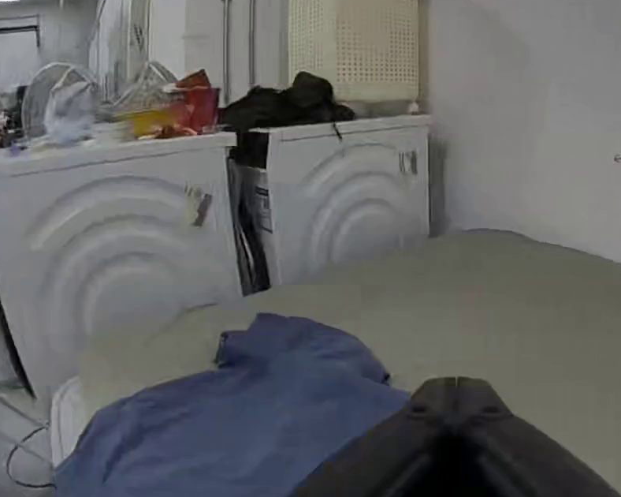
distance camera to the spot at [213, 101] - 101.7 cm
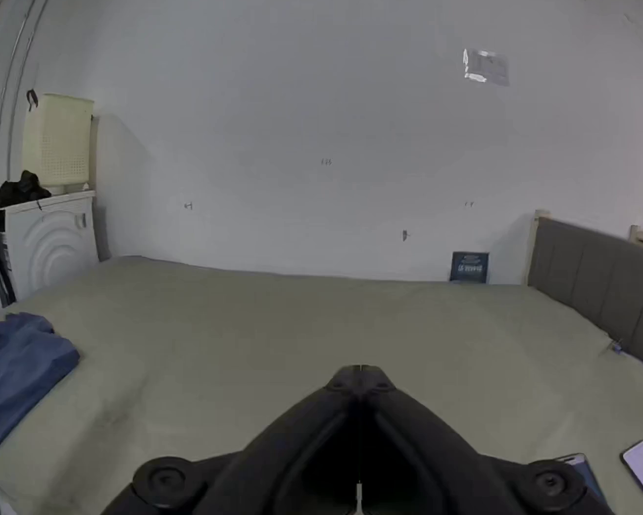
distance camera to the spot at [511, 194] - 100.2 cm
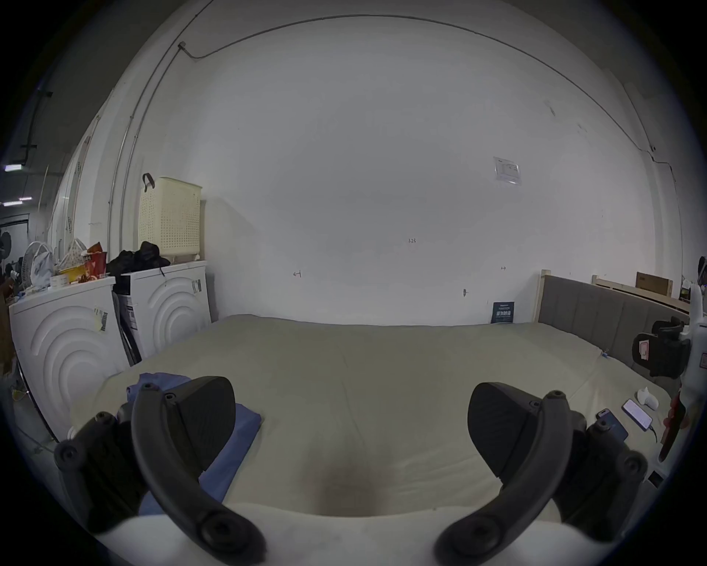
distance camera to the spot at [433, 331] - 100.4 cm
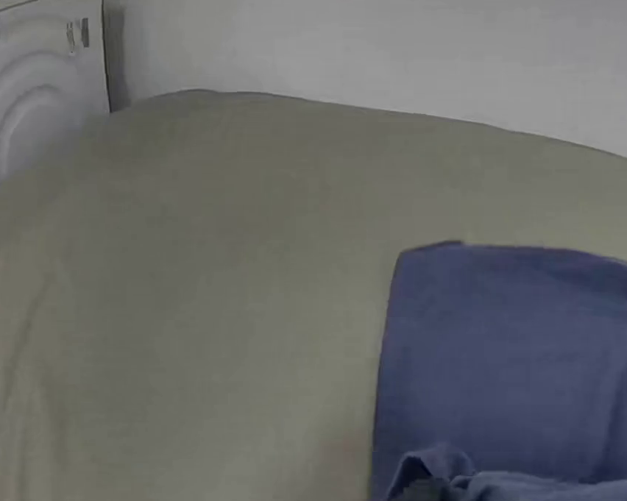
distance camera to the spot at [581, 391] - 23.8 cm
